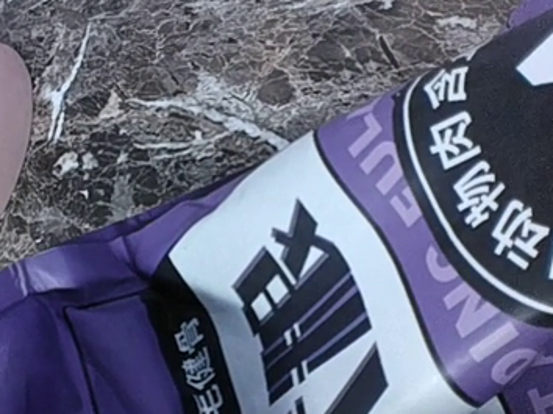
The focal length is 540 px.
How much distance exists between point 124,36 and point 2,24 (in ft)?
0.373

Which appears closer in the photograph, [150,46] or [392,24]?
[392,24]

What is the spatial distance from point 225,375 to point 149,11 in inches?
8.51

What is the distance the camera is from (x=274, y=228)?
0.319 ft

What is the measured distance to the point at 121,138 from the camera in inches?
9.64

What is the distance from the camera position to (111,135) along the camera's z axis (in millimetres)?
247

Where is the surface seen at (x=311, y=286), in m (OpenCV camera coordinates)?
(0.006, 0.014, 0.093)

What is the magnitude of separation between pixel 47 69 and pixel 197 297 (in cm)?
22.6

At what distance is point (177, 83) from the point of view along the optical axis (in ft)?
0.792

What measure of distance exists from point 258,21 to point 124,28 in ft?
0.252

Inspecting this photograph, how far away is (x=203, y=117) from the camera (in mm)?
231

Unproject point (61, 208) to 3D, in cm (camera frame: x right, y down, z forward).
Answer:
(-10.5, 0.0, 24.7)

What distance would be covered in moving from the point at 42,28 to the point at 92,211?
0.433ft

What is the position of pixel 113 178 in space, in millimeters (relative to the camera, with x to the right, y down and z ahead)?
(-75, -14, 240)

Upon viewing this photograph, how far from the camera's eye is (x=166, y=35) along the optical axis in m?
0.251

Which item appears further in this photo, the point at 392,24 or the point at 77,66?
the point at 77,66

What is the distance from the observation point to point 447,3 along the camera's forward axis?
0.676ft

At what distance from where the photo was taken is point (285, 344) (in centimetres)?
9.5

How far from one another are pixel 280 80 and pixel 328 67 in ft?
0.070

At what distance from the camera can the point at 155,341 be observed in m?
0.105
